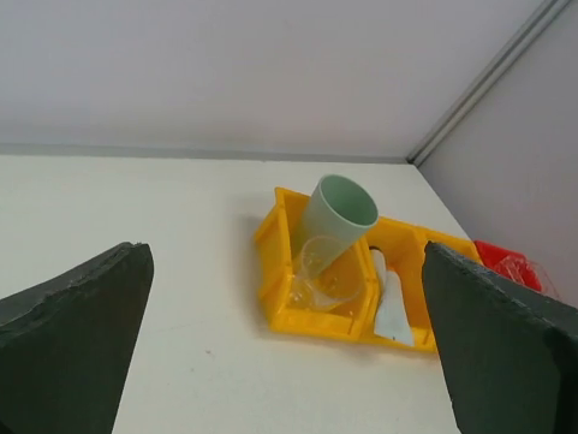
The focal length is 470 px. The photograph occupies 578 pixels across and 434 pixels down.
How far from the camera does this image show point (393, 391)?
594 millimetres

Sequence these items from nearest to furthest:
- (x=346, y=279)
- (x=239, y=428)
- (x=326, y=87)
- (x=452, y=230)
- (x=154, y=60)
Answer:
(x=239, y=428)
(x=154, y=60)
(x=346, y=279)
(x=326, y=87)
(x=452, y=230)

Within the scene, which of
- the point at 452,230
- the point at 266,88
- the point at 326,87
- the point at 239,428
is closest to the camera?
the point at 239,428

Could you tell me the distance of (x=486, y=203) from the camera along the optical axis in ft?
3.11

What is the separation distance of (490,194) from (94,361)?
94.3 cm

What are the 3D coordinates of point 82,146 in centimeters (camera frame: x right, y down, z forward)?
(-27.2, -9.4, 61.1)

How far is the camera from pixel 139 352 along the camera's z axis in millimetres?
472

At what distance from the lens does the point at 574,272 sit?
2.717 feet

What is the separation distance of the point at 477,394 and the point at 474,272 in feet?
0.09

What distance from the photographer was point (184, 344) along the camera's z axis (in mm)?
501

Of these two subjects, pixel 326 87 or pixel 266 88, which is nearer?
pixel 266 88

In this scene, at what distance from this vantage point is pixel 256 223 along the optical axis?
672mm

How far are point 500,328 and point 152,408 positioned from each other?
0.42 meters

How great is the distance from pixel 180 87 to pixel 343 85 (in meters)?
0.28

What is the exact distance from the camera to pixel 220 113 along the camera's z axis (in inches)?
26.90

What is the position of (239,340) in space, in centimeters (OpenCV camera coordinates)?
(-5.6, 13.9, 53.6)

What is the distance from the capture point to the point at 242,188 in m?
0.70

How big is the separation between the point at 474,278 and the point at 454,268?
11mm

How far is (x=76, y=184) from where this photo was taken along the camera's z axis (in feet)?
1.86

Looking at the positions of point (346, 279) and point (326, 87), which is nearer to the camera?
point (346, 279)

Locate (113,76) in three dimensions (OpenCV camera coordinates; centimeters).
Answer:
(-21.1, -16.9, 55.5)

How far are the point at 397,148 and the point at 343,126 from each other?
200 millimetres

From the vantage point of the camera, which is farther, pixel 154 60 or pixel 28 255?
pixel 154 60
